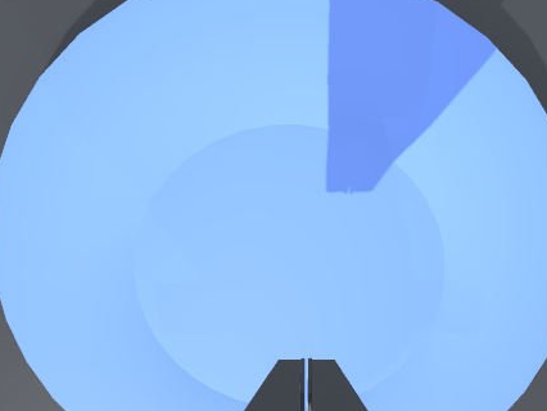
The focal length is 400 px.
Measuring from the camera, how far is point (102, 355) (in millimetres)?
176

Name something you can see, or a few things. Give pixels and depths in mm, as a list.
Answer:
- plate [281,215]: 161 mm

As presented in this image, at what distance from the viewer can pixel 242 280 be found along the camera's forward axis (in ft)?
0.557

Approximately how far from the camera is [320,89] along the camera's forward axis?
0.144 meters

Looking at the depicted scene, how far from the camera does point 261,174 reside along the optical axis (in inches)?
6.21

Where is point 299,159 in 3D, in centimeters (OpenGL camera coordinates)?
(1.1, 1.7, -15.5)

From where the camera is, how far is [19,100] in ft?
0.534

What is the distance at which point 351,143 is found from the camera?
15.2 cm

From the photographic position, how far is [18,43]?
0.517 feet

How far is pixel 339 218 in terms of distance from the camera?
16.0cm

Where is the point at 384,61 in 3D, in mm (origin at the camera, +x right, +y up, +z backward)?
(39, 49, -137)
